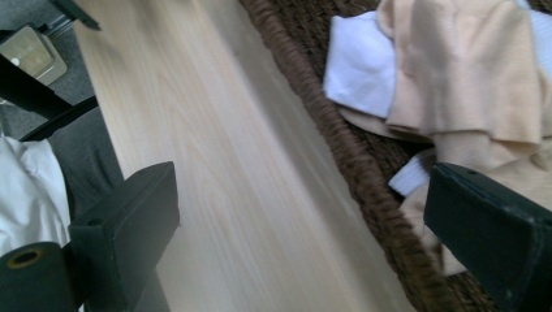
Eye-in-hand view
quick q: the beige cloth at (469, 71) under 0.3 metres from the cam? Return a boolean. True
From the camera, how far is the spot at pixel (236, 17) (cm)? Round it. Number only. 28
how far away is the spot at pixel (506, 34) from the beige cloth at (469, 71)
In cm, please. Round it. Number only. 3
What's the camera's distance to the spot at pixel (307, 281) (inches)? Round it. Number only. 9
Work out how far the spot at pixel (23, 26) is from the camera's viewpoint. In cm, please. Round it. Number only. 115
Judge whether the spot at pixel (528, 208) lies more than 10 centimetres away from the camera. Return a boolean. False
